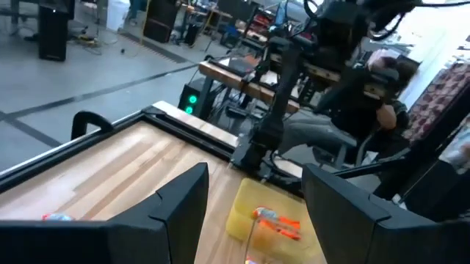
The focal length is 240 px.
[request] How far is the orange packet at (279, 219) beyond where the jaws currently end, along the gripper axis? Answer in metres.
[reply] 0.323 m.
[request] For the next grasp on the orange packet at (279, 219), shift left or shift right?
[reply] Right.
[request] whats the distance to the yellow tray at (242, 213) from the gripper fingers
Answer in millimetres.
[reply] 416 mm.
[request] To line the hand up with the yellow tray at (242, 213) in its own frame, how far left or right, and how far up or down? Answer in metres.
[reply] Right: 0.002 m; down: 0.271 m.
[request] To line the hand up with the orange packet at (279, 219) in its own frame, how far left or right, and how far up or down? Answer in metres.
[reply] Right: 0.081 m; down: 0.294 m.
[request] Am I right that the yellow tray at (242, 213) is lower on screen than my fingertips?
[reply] Yes.
